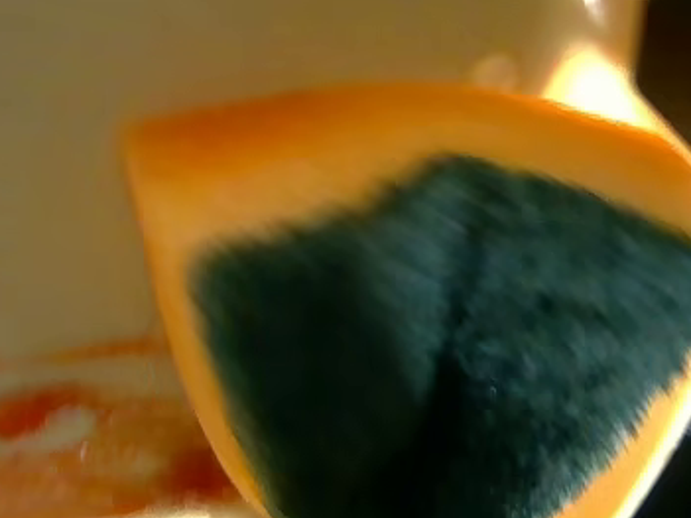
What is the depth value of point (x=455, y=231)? It's about 70mm away.
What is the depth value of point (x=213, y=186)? It's about 71mm away.
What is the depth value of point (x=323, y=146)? It's about 72mm away.
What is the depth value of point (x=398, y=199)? It's about 70mm away.
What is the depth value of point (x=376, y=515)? It's about 71mm away.
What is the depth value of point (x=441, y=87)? It's about 78mm away.
